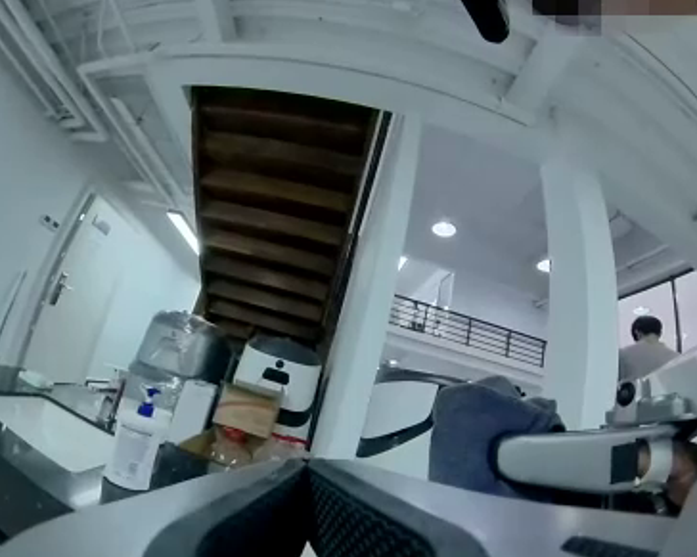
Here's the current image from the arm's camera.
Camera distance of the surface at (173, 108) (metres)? 1.719
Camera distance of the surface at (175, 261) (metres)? 4.091
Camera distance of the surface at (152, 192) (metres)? 2.753
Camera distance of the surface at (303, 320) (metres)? 2.834
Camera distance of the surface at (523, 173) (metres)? 3.015
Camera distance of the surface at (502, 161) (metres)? 2.892
